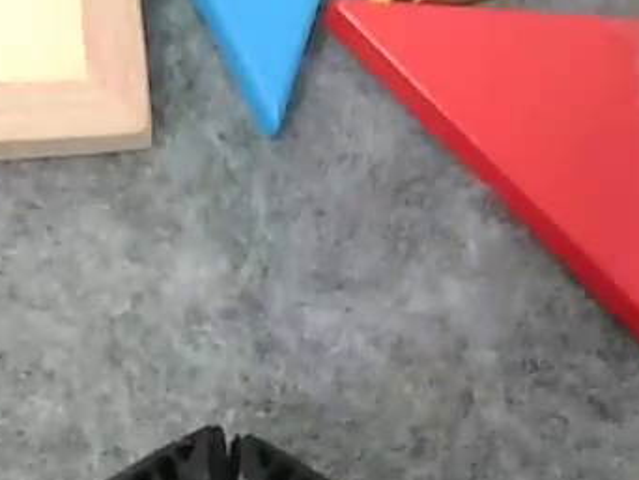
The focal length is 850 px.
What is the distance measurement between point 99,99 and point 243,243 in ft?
0.119

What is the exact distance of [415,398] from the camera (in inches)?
6.23

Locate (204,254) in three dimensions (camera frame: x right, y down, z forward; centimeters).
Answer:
(-2.1, 0.3, 15.6)

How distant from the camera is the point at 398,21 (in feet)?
0.533

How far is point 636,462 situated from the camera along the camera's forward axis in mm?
163

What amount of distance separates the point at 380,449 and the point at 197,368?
0.037 metres

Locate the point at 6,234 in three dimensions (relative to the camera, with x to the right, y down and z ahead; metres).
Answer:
(-0.056, -0.001, 0.150)

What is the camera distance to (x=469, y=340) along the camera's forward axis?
0.532ft

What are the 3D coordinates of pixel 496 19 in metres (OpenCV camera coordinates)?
(0.033, -0.041, 0.167)

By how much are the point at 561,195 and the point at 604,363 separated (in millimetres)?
34

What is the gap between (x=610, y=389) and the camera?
16.5 centimetres

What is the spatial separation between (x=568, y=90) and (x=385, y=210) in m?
0.041

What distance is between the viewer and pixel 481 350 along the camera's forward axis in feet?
0.532

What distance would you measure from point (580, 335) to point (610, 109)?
0.142 ft

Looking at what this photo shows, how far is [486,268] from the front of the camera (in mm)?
166

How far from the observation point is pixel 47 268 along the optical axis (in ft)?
0.493

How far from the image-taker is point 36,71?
150 millimetres
